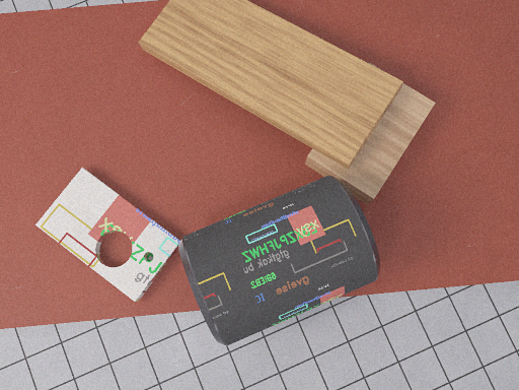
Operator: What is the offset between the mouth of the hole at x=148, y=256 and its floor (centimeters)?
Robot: 0.9cm.
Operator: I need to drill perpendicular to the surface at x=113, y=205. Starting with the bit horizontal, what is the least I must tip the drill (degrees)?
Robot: 90°.
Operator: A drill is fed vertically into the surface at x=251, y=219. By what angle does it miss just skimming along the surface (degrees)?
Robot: 43°.
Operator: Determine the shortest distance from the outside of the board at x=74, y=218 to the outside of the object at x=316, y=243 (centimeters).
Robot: 1.2cm.
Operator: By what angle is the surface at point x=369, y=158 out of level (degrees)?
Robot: 0°.
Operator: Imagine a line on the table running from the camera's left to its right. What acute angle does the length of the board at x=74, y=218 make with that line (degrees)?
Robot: 36°.
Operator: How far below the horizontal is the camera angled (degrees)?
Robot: 80°.
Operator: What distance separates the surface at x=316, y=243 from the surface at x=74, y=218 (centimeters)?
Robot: 17.6cm.
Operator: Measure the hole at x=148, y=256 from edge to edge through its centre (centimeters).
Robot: 0.7cm.
